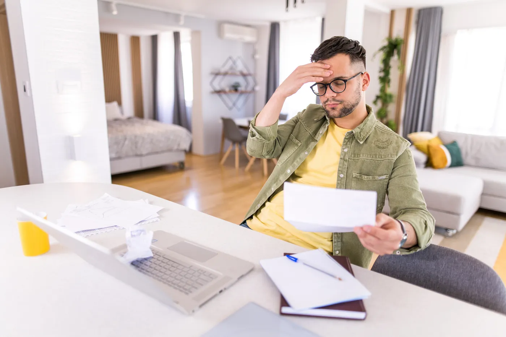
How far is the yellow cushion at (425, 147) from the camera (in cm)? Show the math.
Edge pixels: (420, 151), (438, 136)
True size parallel to the image plane ≈ 25.3 cm
Size in the image = √((438 - 420)² + (151 - 136)²) = 23 px
Focal length ≈ 360 px
Depth = focal length × true size / size in the image = 360 × 25.3 / 23 = 396.0 cm
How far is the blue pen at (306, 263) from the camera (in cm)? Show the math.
Edge pixels: (285, 254), (340, 280)
True size parallel to the image plane ≈ 17.3 cm
Size in the image = √((340 - 285)² + (280 - 254)²) = 61 px
Depth = focal length × true size / size in the image = 360 × 17.3 / 61 = 102.1 cm
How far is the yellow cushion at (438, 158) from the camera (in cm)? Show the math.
Edge pixels: (439, 144), (439, 168)
True size parallel to the image plane ≈ 26.2 cm
Size in the image = 168 - 144 = 24 px
Depth = focal length × true size / size in the image = 360 × 26.2 / 24 = 393.0 cm
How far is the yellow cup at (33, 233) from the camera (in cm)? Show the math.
Edge pixels: (37, 213), (37, 255)
True size parallel to the image plane ≈ 12.9 cm
Size in the image = 255 - 213 = 42 px
Depth = focal length × true size / size in the image = 360 × 12.9 / 42 = 110.6 cm
